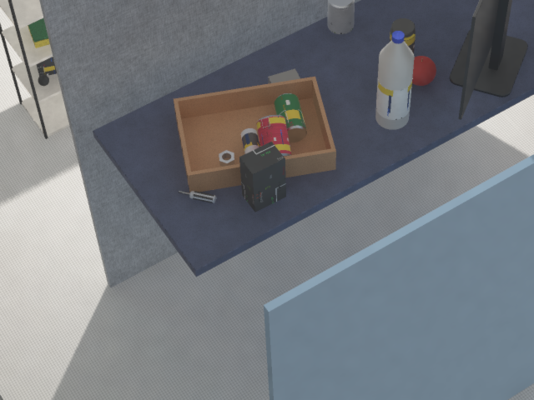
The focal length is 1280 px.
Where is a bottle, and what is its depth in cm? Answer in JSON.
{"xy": [395, 83], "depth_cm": 322.9}
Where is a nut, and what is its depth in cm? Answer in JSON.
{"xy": [226, 155], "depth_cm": 332.2}
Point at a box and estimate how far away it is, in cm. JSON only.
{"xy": [263, 176], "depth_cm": 313.1}
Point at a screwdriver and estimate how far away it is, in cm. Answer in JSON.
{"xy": [200, 196], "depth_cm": 323.8}
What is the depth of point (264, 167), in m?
3.113
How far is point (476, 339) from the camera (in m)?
3.451
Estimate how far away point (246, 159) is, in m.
3.128
